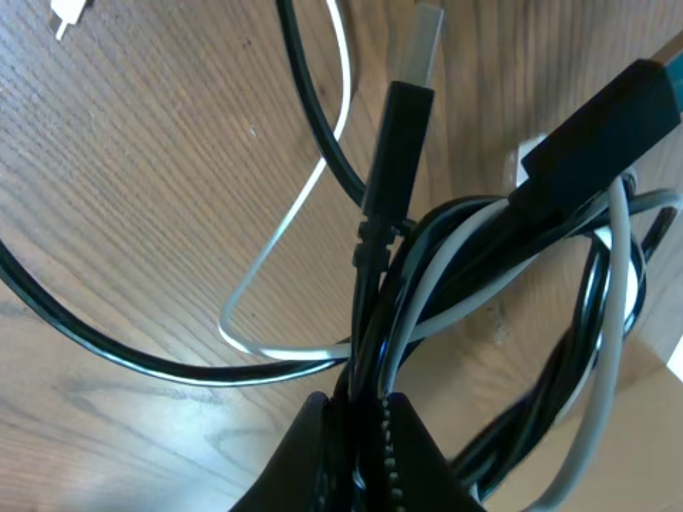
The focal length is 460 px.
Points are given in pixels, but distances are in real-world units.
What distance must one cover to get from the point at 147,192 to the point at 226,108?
0.175ft

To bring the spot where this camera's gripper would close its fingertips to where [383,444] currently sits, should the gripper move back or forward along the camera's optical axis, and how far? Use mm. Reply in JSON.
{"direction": "back", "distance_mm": 20}

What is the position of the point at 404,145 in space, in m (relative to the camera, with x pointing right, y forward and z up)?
(0.013, 0.093, 0.022)

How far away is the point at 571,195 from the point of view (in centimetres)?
9.8

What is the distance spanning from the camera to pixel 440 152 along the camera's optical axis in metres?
0.26

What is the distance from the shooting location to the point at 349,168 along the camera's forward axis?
0.23m

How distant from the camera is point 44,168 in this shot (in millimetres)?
187

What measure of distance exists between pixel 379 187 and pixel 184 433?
13.18 inches

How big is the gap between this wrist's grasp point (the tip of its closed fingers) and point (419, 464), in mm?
32

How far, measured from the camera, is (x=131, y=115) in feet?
0.60

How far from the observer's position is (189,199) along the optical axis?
0.722ft

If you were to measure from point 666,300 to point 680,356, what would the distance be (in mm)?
257

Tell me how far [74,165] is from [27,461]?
0.24 m

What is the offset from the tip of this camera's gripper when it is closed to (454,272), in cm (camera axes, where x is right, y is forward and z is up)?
(2.1, 0.2, 3.0)

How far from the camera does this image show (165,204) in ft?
0.71

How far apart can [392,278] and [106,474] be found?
1.215 feet

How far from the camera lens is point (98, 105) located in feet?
0.58

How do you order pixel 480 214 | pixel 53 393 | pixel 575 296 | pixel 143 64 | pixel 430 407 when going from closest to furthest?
pixel 480 214 < pixel 143 64 < pixel 53 393 < pixel 575 296 < pixel 430 407

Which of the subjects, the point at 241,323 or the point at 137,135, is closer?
the point at 137,135

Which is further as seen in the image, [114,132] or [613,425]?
[613,425]

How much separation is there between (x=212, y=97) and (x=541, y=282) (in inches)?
12.79

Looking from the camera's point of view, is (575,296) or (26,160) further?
(575,296)

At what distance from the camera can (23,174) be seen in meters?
0.18

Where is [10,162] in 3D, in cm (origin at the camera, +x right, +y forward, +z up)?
(-12.7, 18.1, 3.6)

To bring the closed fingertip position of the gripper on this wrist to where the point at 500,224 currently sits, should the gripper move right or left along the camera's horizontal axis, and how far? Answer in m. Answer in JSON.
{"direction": "right", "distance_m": 0.031}

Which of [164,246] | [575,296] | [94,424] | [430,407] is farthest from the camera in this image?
[430,407]

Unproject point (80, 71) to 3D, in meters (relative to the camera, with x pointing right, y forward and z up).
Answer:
(-0.093, 0.167, 0.066)
